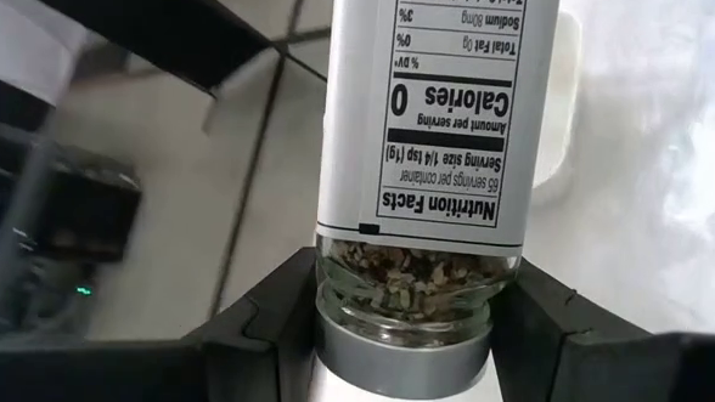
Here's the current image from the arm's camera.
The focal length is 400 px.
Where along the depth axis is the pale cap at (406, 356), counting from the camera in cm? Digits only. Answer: 7
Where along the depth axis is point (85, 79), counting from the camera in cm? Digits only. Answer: 369
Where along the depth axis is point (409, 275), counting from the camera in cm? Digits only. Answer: 7
